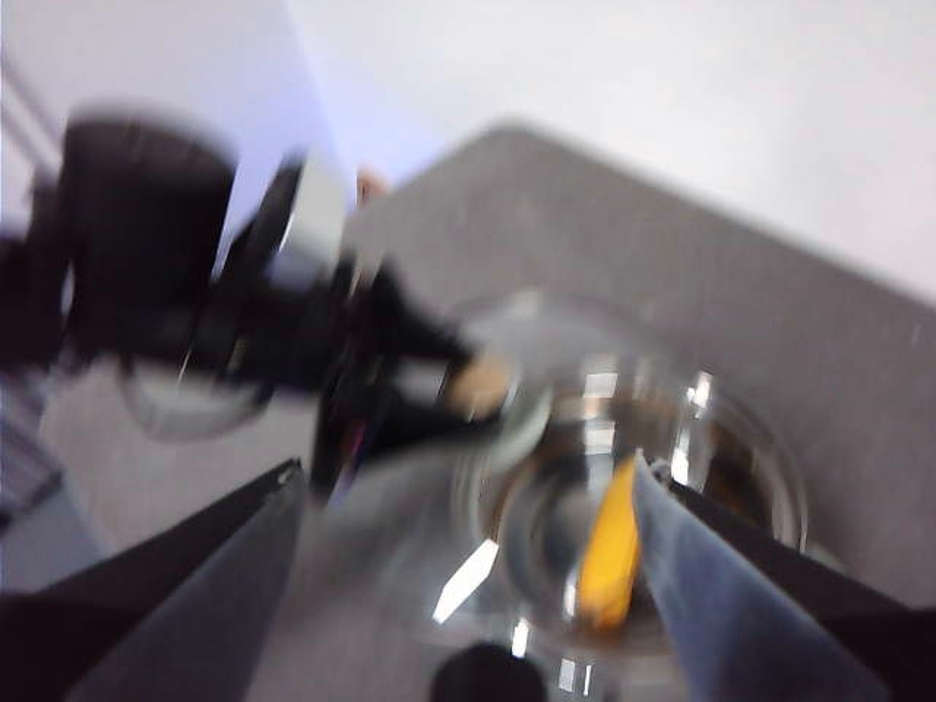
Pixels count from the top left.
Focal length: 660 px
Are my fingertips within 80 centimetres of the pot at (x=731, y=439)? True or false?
true

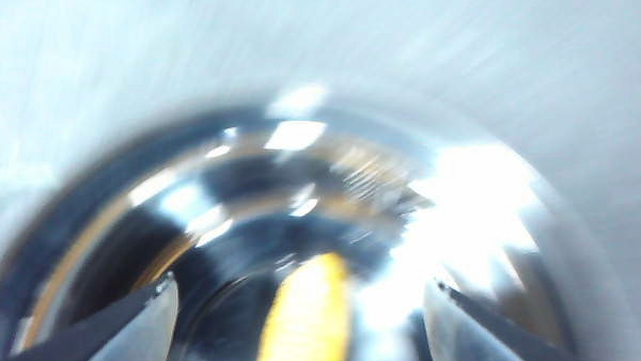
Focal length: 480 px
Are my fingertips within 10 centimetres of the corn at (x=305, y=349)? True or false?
false

